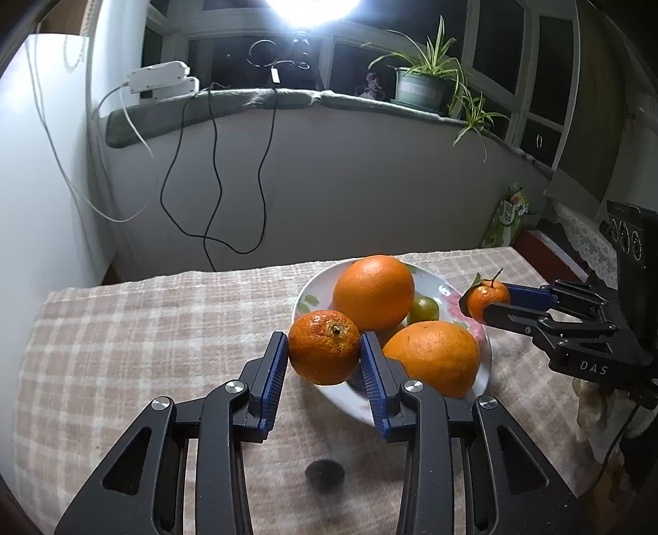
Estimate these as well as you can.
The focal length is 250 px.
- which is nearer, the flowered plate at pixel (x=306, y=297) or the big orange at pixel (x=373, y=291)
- The big orange
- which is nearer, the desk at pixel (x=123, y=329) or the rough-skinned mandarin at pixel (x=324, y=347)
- The rough-skinned mandarin
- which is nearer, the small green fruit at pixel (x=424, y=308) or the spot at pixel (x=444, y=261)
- The small green fruit at pixel (x=424, y=308)
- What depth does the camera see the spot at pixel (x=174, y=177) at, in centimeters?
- 40.3 cm
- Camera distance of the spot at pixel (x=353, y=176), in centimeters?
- 54.1 cm
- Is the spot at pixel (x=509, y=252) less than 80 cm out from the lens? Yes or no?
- Yes
